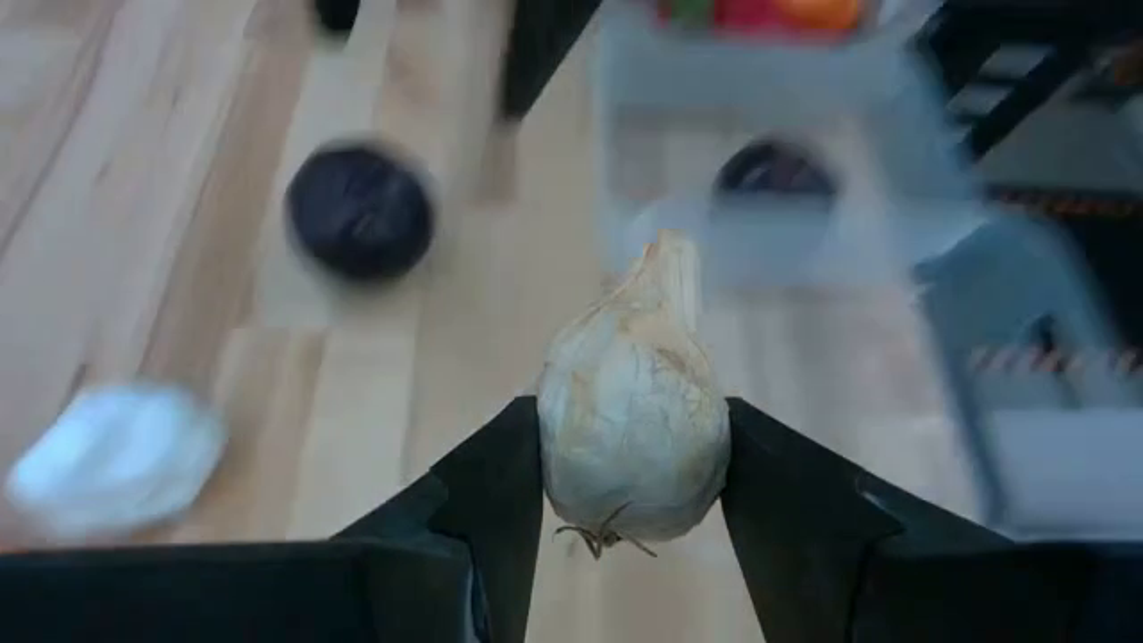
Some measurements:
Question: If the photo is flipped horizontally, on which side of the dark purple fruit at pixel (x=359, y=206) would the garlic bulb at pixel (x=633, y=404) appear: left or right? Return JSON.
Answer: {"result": "left"}

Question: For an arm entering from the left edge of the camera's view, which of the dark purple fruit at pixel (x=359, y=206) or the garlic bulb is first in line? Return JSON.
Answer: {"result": "the dark purple fruit"}

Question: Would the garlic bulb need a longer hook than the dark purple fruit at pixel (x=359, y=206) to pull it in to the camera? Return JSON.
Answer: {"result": "no"}

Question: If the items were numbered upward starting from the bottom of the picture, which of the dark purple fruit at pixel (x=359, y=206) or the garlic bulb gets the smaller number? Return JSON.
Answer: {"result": "the garlic bulb"}

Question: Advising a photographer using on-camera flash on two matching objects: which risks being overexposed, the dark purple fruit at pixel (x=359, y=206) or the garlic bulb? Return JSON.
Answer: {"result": "the garlic bulb"}

